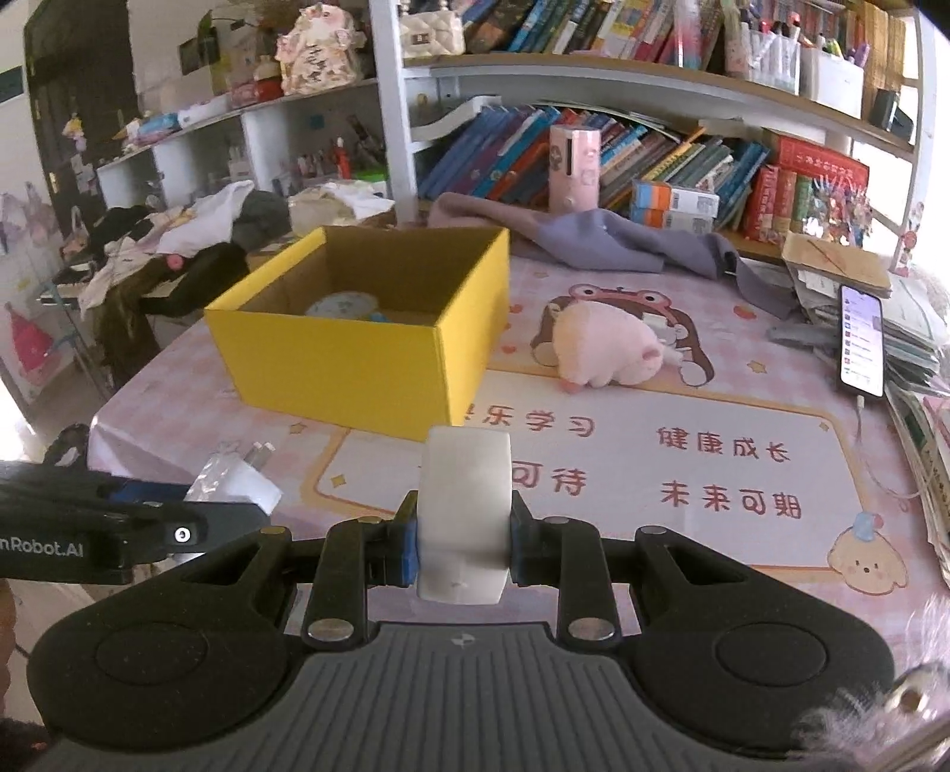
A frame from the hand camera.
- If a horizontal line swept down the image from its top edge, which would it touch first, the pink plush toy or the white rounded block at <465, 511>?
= the pink plush toy
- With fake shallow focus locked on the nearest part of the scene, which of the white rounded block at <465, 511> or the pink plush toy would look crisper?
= the white rounded block
